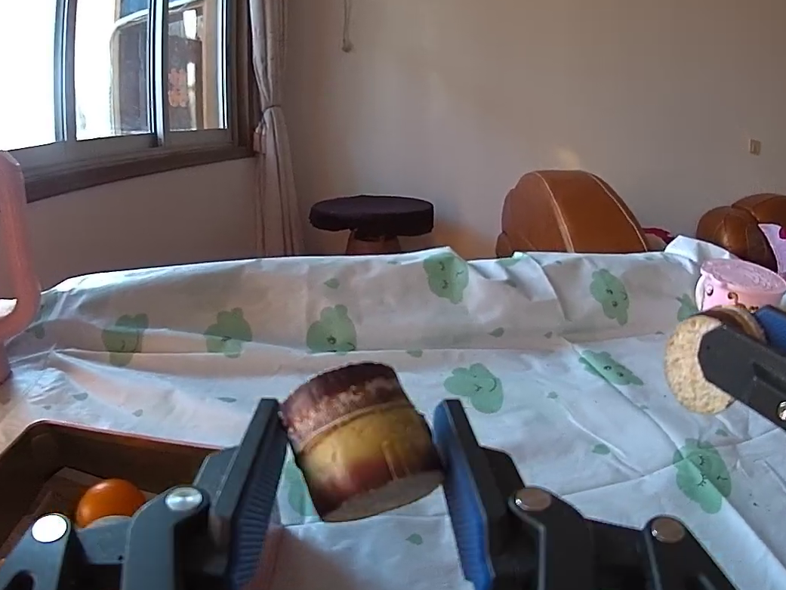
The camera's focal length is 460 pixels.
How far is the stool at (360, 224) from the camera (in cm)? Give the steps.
Physical span: about 56.3 cm
Endpoints: (311, 224), (433, 224)
Span in the image = 433 - 311 = 122 px
Depth = focal length * physical span / span in the image = 460 * 56.3 / 122 = 212.3 cm
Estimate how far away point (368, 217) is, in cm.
203.9
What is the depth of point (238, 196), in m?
2.187
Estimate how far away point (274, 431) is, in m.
0.104
